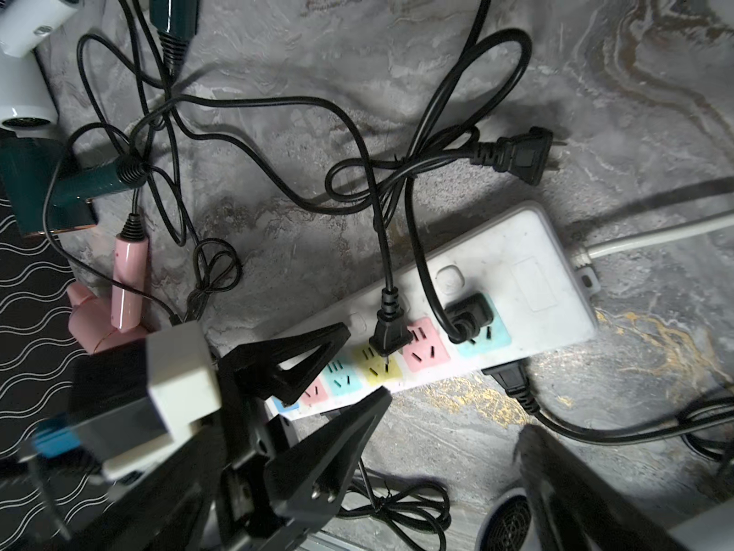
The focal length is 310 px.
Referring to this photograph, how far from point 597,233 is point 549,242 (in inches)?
1.57

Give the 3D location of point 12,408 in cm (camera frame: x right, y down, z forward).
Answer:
(-58.7, 20.5, 52.6)

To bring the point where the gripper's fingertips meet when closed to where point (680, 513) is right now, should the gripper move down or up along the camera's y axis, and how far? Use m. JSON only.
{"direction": "down", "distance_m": 0.093}

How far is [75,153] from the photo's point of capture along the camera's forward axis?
43.1 cm

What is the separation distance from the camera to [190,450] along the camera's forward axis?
0.274 ft

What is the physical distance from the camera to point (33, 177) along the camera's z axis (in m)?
0.386

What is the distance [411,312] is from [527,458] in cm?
12.7

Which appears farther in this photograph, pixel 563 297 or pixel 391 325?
pixel 391 325

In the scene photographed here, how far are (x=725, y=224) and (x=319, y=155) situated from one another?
0.817ft

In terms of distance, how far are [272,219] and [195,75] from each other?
0.144 meters

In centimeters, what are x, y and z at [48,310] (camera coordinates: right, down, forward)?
(-57.5, 5.8, 57.1)

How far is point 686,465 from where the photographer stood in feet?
0.611

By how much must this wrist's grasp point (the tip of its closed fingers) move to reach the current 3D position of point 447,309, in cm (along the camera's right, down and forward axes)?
(5.0, -2.9, 10.4)

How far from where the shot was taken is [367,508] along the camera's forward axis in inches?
12.31

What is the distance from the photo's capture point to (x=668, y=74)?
0.474ft

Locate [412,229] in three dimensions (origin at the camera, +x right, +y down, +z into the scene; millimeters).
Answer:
(29, -27, 193)

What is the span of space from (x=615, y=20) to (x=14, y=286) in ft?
2.741

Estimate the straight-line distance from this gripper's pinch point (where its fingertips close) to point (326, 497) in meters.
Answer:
0.127

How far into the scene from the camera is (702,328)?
165mm

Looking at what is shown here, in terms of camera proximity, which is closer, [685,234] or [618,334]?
[685,234]

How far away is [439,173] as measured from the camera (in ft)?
0.683

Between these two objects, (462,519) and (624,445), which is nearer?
(624,445)

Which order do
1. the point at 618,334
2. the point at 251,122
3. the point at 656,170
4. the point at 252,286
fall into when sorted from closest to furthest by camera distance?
1. the point at 656,170
2. the point at 618,334
3. the point at 251,122
4. the point at 252,286

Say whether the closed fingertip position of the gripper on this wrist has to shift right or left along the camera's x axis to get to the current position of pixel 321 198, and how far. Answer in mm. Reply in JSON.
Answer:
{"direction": "left", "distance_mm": 41}

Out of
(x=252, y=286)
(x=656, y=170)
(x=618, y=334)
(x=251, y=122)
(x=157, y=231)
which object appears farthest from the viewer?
(x=157, y=231)

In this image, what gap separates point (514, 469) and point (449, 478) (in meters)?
0.061

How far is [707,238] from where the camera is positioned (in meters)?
0.154
